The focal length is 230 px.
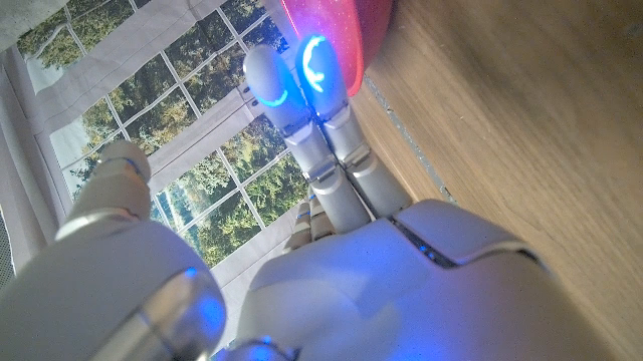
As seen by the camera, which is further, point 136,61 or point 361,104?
point 136,61

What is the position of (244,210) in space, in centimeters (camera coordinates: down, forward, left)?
(5.5, 54.5, 17.4)

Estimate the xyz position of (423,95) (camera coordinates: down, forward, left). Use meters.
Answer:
(-0.074, 0.202, -0.096)

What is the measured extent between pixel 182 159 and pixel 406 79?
569 mm

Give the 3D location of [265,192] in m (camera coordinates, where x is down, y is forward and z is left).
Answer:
(0.014, 0.547, 0.123)

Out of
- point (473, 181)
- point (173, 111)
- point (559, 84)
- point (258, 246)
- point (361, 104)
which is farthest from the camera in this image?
point (173, 111)

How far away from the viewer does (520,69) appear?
0.388 feet

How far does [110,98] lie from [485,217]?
35.21 inches

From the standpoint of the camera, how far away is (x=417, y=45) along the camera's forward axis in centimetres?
17.6

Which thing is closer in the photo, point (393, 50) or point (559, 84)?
point (559, 84)

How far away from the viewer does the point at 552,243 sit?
0.162 metres

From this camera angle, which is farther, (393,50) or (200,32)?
(200,32)

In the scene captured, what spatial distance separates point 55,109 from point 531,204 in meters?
1.057

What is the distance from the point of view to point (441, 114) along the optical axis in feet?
0.636

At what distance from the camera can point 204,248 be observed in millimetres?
540

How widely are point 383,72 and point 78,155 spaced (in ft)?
2.684

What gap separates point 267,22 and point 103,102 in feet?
1.665

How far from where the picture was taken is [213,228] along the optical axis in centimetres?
54.5

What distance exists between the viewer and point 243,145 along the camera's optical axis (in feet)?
1.871

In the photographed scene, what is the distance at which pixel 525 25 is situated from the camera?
106mm

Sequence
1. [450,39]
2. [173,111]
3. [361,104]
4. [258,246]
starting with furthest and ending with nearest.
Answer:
[173,111] > [258,246] > [361,104] > [450,39]

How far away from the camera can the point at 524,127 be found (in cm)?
13.4

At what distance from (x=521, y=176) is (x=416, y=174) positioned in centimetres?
15.1
